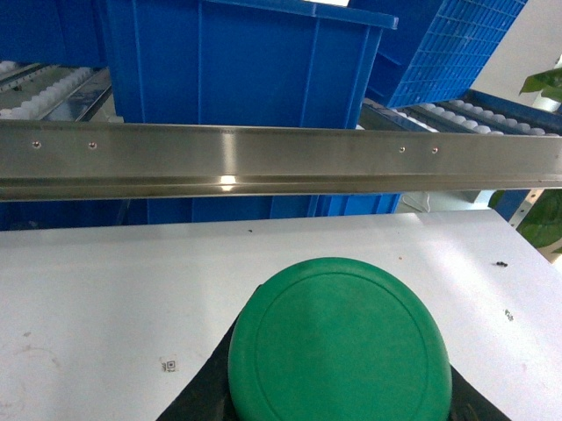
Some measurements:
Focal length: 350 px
**Question:** Is the green button located at column 338, row 342 nearer to the camera than the point at column 195, row 142, or the other way round?
**Answer:** green button located at column 338, row 342

**Question:** What distance separates the point at column 135, row 132 from the camera (m)?
**Answer:** 0.398

**Question:** Estimate how far from the lens the point at column 322, row 324 is. In m, please.
**Answer:** 0.067

**Question:** ok so the point at column 121, row 279 and the point at column 549, row 267, which one is further away from the camera in this shot
**Answer:** point at column 549, row 267

**Question:** Give me the depth of the point at column 173, row 280. In m, please.
**Answer:** 0.453

**Question:** For this image, determine the depth of the point at column 288, row 24. In m, please.
**Answer:** 0.398

**Question:** Tell me how far it is between the point at column 549, row 267 and the green button located at column 338, row 342. In m, please.
**Answer:** 0.687

